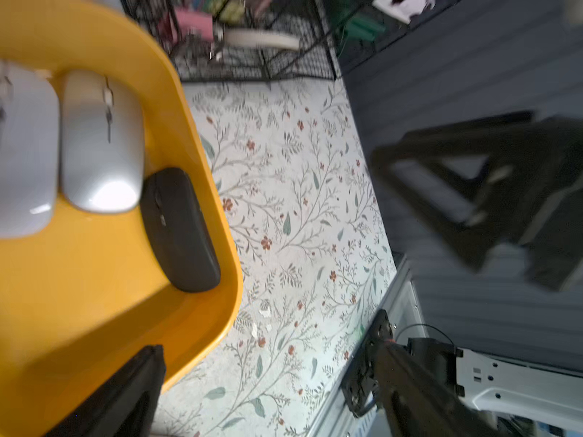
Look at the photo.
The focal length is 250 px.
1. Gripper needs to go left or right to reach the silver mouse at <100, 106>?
Left
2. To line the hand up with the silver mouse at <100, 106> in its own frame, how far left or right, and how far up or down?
13 cm left, 7 cm up
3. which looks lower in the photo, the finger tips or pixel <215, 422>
Pixel <215, 422>
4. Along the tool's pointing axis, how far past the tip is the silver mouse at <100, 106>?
Approx. 14 cm
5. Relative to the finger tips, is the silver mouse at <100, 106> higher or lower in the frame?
Higher
